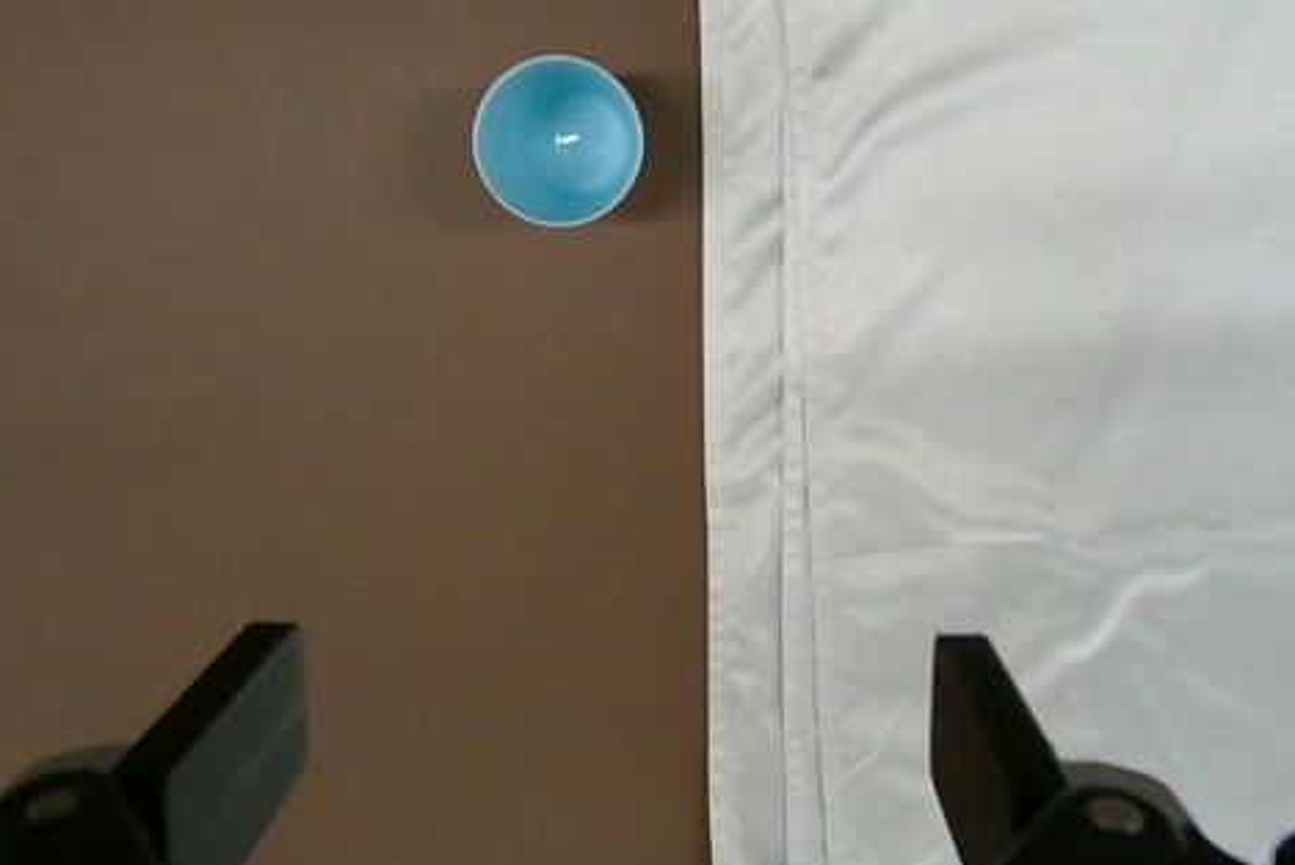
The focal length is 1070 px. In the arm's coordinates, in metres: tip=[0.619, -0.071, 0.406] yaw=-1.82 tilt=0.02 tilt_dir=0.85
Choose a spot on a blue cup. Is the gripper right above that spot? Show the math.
Blue cup: at (559, 125)
Spot straight below the gripper: (685, 333)
Gap right in the image ≈ -0.063 m
Gap up in the image ≈ 0.111 m
Image right, in the arm's axes = (cos(yaw), sin(yaw)) = (cos(-1.82), sin(-1.82)) = (-0.247, -0.969)
Image up, in the arm's axes = (-sin(yaw), cos(yaw)) = (0.969, -0.247)
Move = gap right × image right + gap up × image up = -0.063 × (-0.247, -0.969) + 0.111 × (0.969, -0.247) = (0.123, 0.034) m
New position = tip + move = (0.619, -0.071) + (0.123, 0.034) = (0.742, -0.037) m
Distance to move = √(0.123² + 0.034²) = 0.128 m
Lined up (within 0.02 m)? 0.128 ≥ 0.02, so no
